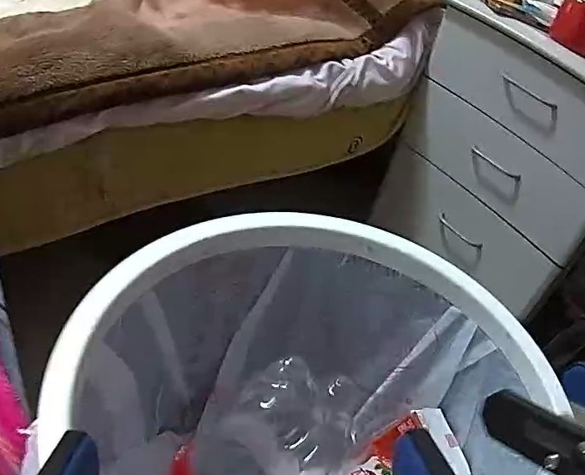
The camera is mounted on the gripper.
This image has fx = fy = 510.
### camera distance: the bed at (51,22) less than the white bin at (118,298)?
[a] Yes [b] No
b

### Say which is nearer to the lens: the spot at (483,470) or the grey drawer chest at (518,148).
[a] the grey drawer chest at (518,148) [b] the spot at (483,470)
b

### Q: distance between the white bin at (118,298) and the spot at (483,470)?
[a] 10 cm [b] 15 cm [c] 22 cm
c

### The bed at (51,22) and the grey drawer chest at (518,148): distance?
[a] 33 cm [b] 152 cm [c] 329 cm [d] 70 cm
d

